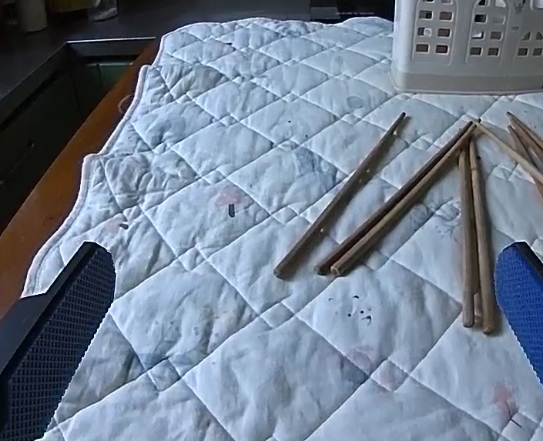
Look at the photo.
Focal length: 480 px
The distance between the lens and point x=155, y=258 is 33 centimeters.
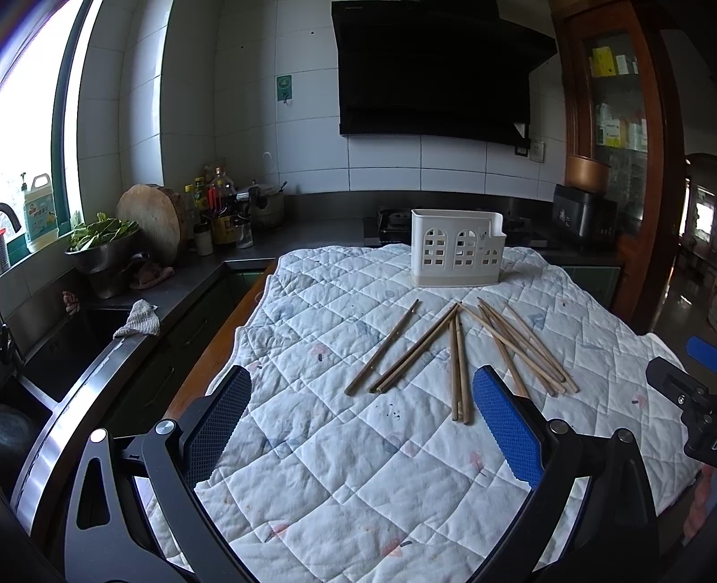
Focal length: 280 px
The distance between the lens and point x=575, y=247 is 87 centimeters.
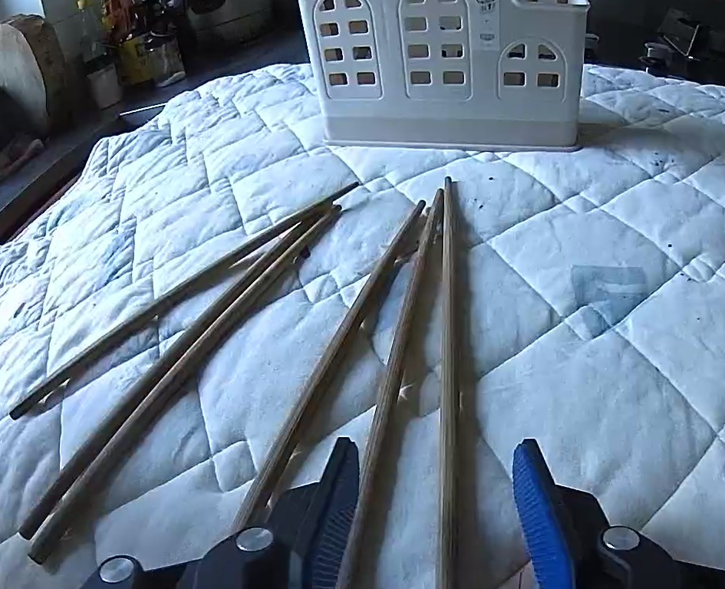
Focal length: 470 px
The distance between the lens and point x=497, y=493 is 14 centimeters.
